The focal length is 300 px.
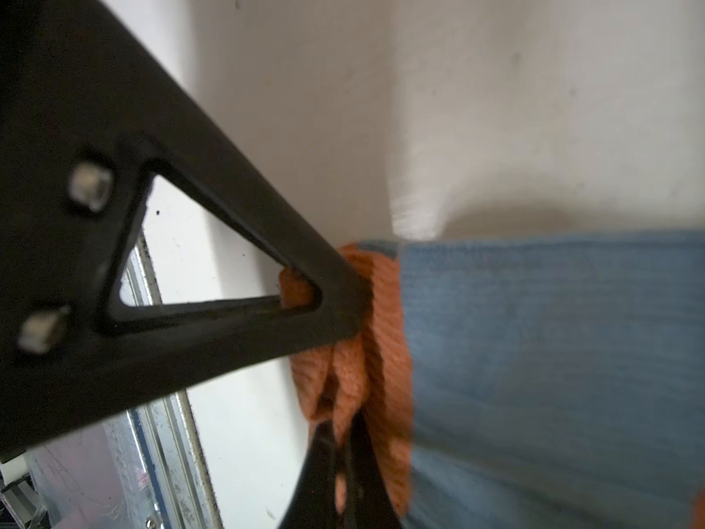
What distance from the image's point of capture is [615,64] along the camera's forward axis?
0.056m

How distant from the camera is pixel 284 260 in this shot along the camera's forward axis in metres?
0.067

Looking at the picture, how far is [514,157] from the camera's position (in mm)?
66

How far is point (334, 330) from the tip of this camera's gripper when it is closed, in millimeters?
36

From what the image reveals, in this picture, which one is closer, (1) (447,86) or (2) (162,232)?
(1) (447,86)

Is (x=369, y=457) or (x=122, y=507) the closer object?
(x=369, y=457)

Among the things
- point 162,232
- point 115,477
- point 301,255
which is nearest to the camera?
point 301,255

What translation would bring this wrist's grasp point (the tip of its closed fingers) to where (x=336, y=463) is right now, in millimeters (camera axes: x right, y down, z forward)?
(2, -3, -22)

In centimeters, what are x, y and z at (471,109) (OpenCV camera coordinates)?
(2.7, -3.3, 6.8)

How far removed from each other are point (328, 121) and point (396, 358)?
2.67 inches

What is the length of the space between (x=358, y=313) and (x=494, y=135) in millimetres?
52

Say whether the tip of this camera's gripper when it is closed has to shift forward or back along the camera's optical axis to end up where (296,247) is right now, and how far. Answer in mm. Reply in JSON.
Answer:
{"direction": "back", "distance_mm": 29}

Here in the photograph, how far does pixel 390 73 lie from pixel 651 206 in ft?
0.199

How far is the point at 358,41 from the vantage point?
0.077 metres

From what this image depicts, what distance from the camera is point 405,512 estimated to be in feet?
0.325

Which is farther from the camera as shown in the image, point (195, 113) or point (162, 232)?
point (162, 232)

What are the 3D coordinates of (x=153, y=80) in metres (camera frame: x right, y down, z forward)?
(-0.030, -0.026, 0.042)

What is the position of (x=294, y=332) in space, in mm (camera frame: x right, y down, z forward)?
(-14, 15, 70)

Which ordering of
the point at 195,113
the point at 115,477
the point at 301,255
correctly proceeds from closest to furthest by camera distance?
the point at 195,113, the point at 301,255, the point at 115,477

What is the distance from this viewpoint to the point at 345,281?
0.078 m

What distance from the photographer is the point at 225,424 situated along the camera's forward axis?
0.152m

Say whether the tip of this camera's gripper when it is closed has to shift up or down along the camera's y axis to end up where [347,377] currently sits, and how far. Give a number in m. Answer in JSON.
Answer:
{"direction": "up", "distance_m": 0.018}

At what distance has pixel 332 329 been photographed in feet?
0.256

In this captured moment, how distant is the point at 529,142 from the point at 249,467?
17.3 centimetres

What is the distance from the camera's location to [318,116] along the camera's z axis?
8.7 centimetres

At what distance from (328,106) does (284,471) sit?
143mm
